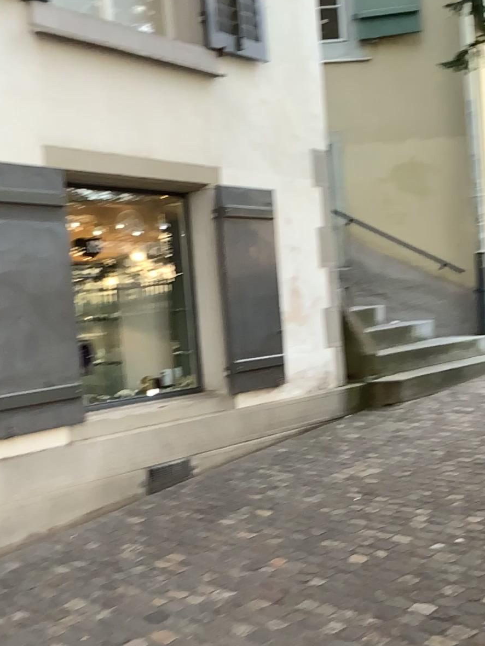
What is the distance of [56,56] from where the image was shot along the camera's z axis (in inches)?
196

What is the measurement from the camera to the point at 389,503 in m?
4.65

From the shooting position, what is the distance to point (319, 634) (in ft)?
10.6

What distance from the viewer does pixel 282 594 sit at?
364 cm

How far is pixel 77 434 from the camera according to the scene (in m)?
4.97

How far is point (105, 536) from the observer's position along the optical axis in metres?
4.58

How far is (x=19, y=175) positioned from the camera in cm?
473

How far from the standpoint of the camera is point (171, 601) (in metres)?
3.67
